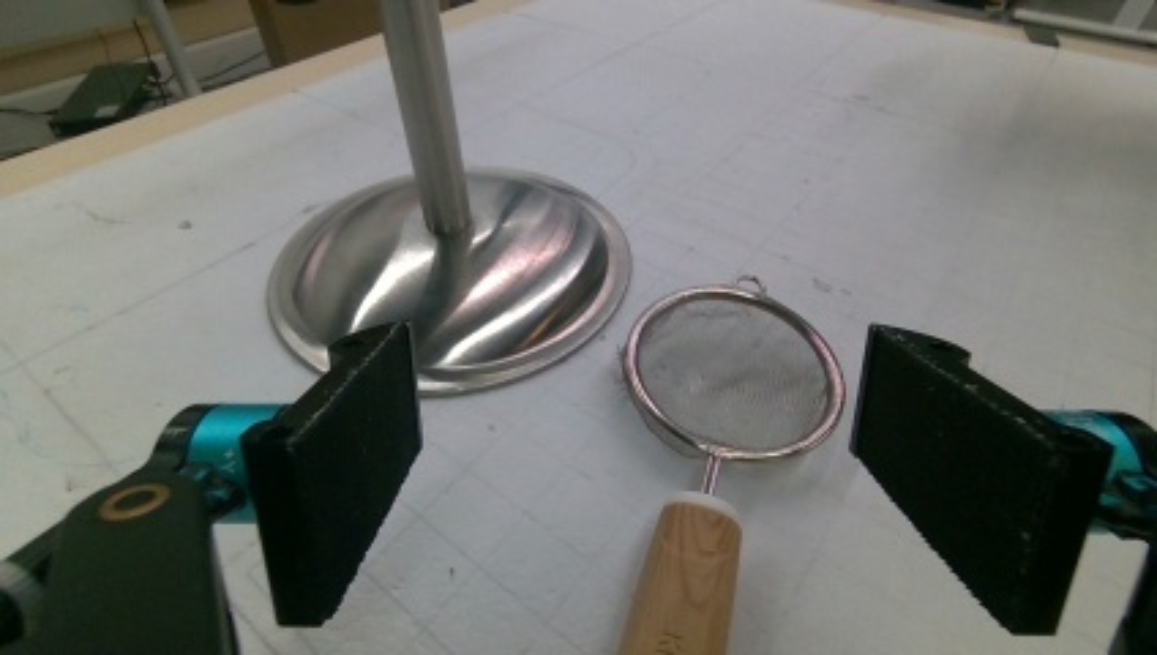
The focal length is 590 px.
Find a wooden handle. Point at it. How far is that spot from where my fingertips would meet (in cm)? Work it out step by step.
Where the fingertips would meet: pixel (632, 360), depth ~ 11.2 cm
Wooden handle: pixel (686, 593), depth ~ 13.4 cm
Ahead = object depth - fingertip depth = 13.4 - 11.2 = 2.2 cm
Right of the fingertips ~ 1.5 cm
Down from the fingertips ~ 5.5 cm
Total distance = sqrt(ahead**2 + right**2 + down**2) = sqrt(2.2**2 + 1.5**2 + 5.5**2) = 6.1 cm
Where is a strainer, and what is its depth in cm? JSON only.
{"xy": [729, 361], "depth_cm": 21.3}
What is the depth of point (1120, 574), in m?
0.159
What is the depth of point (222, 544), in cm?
16.1
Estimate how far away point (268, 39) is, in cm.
155.1
